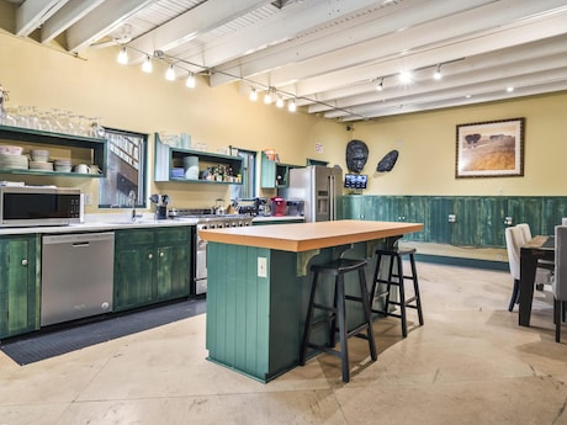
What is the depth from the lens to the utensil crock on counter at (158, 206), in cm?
467.6
